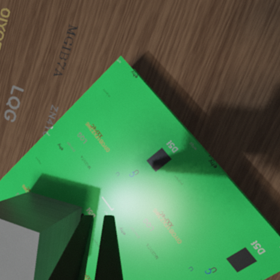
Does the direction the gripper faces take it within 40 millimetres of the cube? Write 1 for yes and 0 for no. 0
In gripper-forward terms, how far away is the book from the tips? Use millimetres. 50 millimetres
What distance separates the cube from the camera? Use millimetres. 140 millimetres
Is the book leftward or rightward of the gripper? Right
